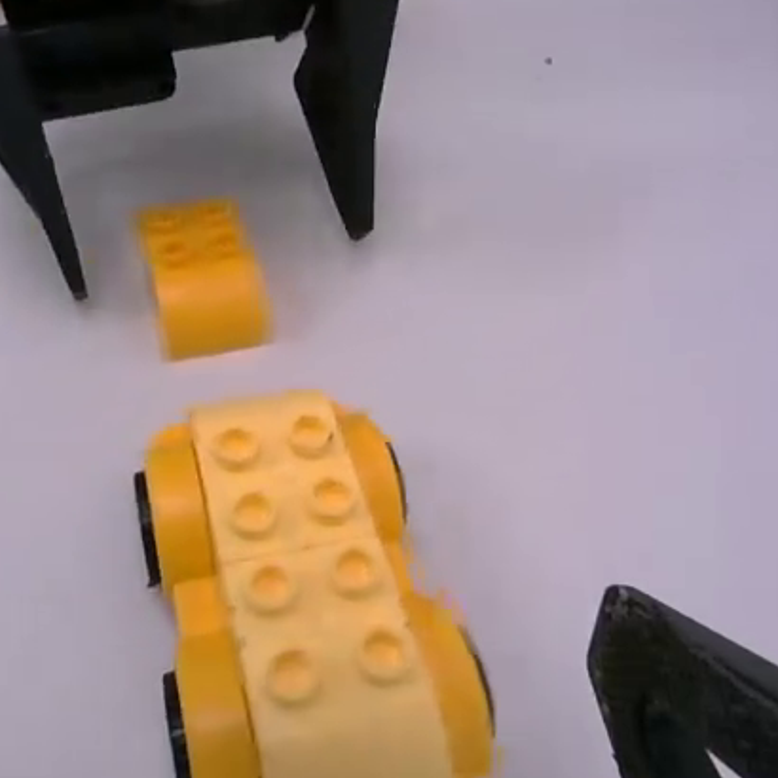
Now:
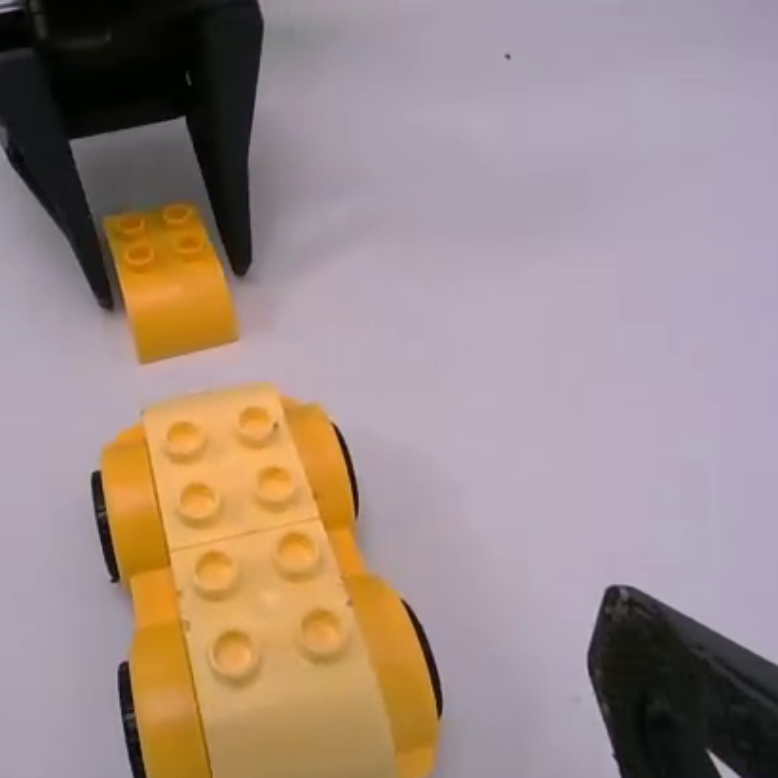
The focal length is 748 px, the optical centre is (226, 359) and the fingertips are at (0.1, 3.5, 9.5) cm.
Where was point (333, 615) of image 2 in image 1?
[393, 637]
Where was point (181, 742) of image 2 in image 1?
[233, 763]
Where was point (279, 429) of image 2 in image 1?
[334, 440]
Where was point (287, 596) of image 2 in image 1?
[346, 616]
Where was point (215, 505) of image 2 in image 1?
[270, 518]
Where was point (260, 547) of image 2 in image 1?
[318, 563]
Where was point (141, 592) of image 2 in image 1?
[185, 602]
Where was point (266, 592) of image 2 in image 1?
[324, 611]
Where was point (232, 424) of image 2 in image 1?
[285, 432]
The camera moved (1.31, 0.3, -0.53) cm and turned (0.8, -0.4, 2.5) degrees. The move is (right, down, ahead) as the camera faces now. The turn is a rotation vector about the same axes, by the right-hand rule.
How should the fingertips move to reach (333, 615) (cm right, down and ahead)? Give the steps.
Same point in image 1: (393, 637)
Lens distortion: small
Corrected for the turn = (393, 637) rotated by (-0.8, 0.4, -2.5) degrees = (412, 642)
Disparity in x = 412 - 333 = 79 px
Pixels from centre = 412 - 226 = 186 px
Depth = (focal length * move right - pixels from centre * move ahead) / disparity = (748 * 1.31 - 186 * (-0.53)) / 79 = (979.88 - (-98.58)) / 79 = 1078.46 / 79 = 13.7 cm
Right of the camera = (x - centre x) * depth / focal length = (333 - 226) * 13.7 / 748 = 2.0 cm
Down from the camera = (y - centre y) * depth / focal length = (615 - 359) * 13.7 / 748 = 4.7 cm
Offset = (right, down, depth) - fingertips = (2.0, 4.7, 13.7) - (0.1, 3.5, 9.5) = (1.9, 1.2, 4.2) cm
Between the fingers? no
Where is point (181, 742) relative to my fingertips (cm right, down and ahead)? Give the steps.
Same point in image 1: (233, 763)
Lens distortion: small
Corrected for the turn = (233, 763) rotated by (-0.8, 0.4, -2.5) degrees = (256, 776)
Disparity in x = 256 - 181 = 75 px
Pixels from centre = 256 - 226 = 30 px
Depth = (focal length * move right - pixels from centre * move ahead) / disparity = (748 * 1.31 - 30 * (-0.53)) / 75 = (979.88 - (-15.9)) / 75 = 995.78 / 75 = 13.3 cm
Right of the camera = (x - centre x) * depth / focal length = (181 - 226) * 13.3 / 748 = -0.8 cm
Down from the camera = (y - centre y) * depth / focal length = (742 - 359) * 13.3 / 748 = 6.8 cm
Offset = (right, down, depth) - fingertips = (-0.8, 6.8, 13.3) - (0.1, 3.5, 9.5) = (-0.9, 3.3, 3.8) cm
Between the fingers? no
